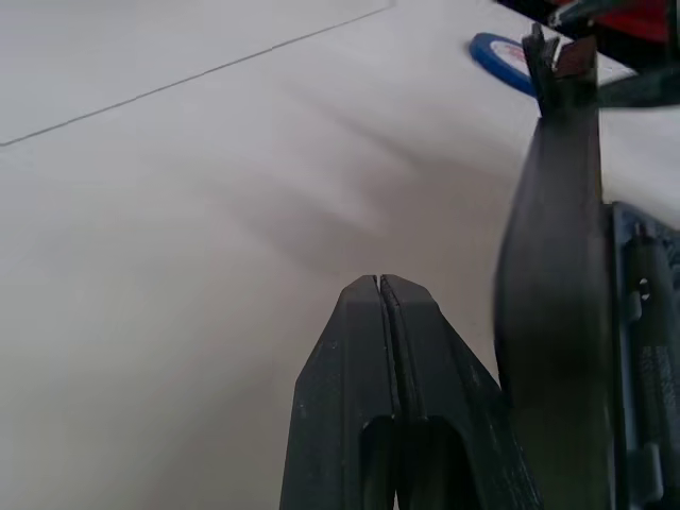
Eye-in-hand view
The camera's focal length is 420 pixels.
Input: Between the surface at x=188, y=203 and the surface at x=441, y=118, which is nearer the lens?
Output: The surface at x=188, y=203
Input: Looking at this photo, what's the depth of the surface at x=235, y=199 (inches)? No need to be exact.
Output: 6 inches
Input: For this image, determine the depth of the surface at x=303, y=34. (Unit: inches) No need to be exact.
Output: 11 inches
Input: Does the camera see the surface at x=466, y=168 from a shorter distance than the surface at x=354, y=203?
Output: Nope
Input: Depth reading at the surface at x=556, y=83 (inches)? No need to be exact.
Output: 5 inches
